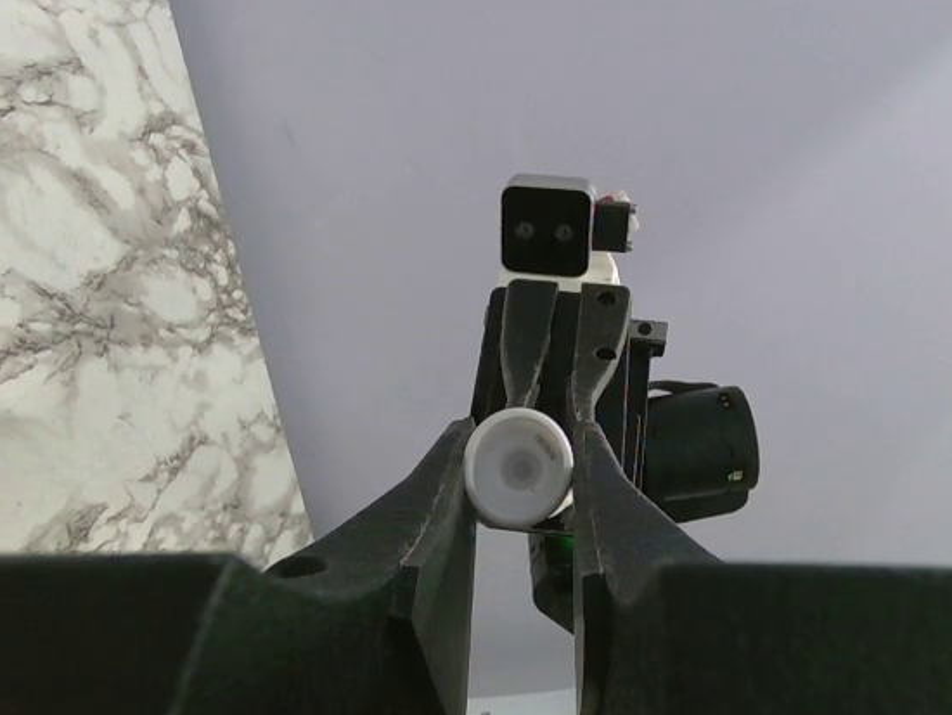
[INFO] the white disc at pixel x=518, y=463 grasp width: 2cm.
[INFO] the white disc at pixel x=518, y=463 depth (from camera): 12cm.
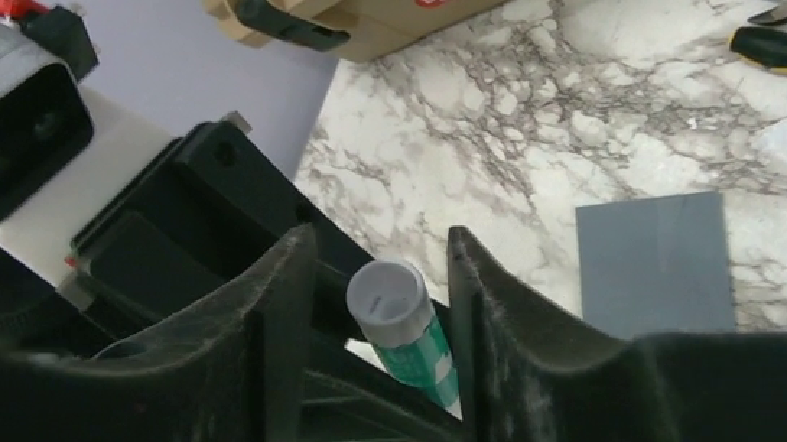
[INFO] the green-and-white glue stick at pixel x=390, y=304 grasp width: 2cm.
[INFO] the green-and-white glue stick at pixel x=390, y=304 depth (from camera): 14cm.
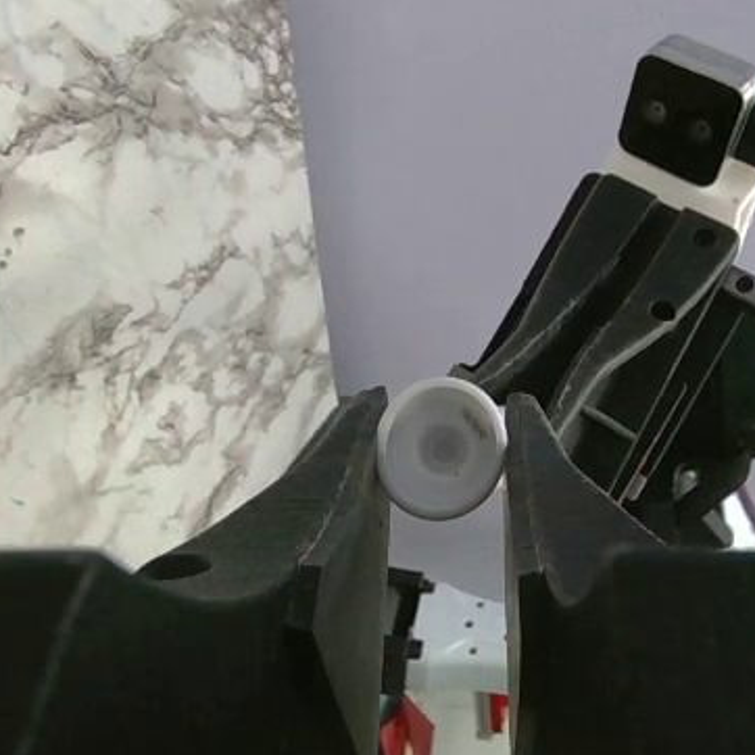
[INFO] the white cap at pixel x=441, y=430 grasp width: 2cm.
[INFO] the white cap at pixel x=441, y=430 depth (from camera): 12cm.
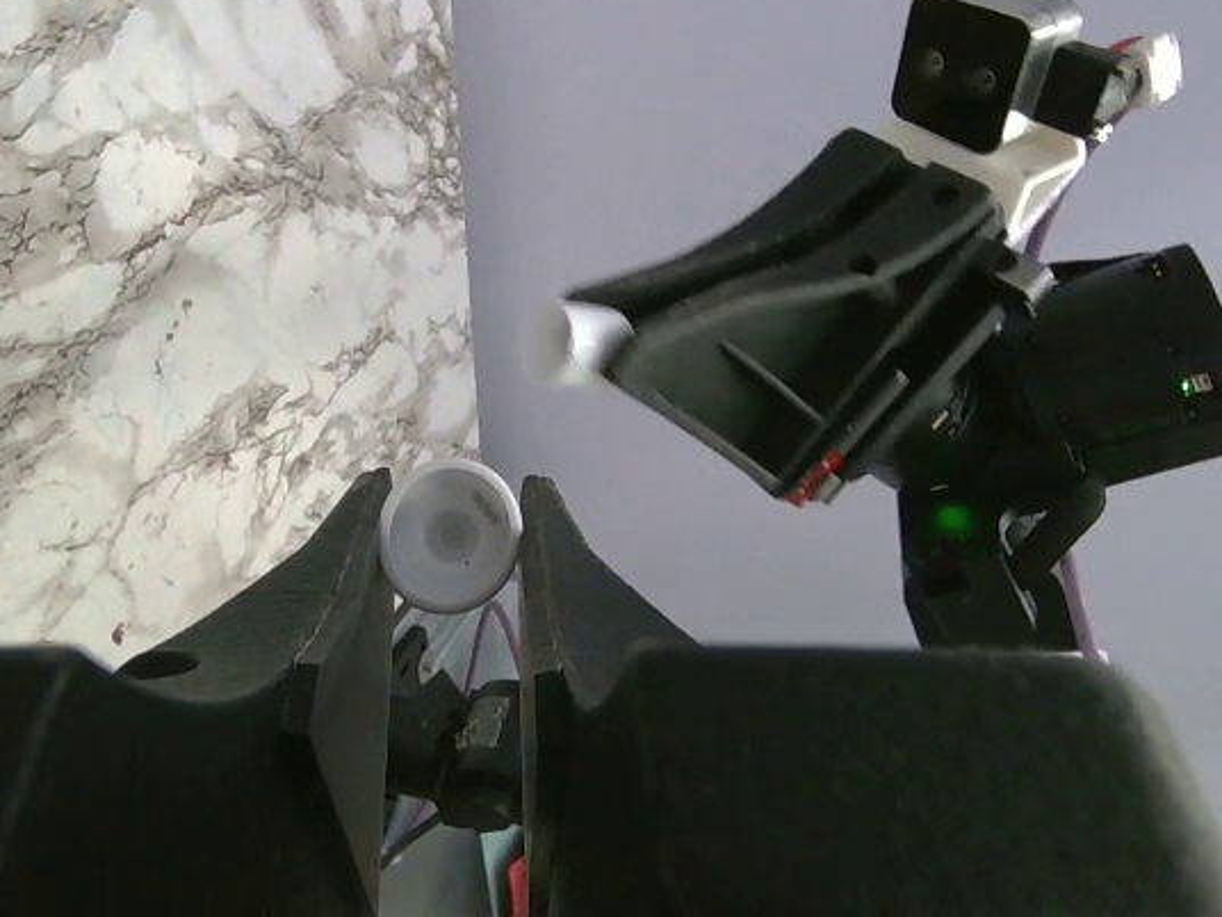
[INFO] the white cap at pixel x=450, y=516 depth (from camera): 12cm.
